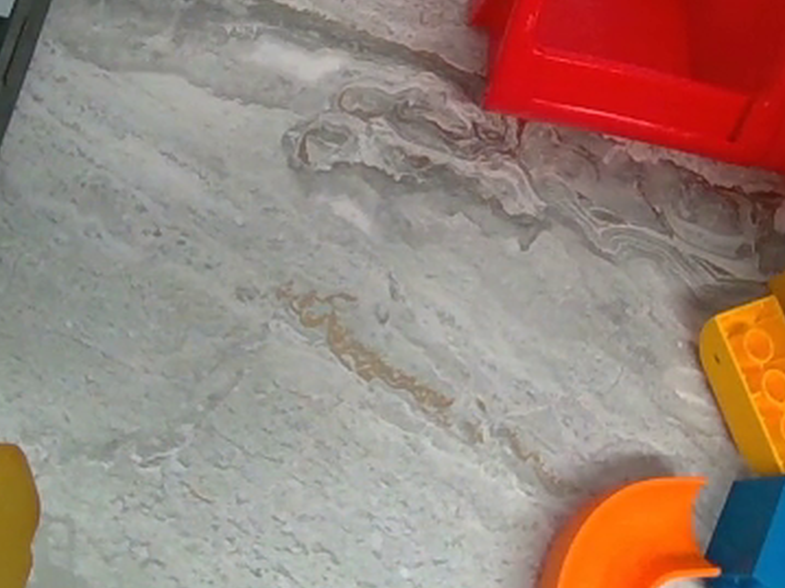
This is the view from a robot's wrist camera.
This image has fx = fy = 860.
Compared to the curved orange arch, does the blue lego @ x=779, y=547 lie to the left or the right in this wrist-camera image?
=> Right
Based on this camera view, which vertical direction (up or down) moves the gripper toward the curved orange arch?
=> Down
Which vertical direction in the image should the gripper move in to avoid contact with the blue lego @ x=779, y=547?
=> Up
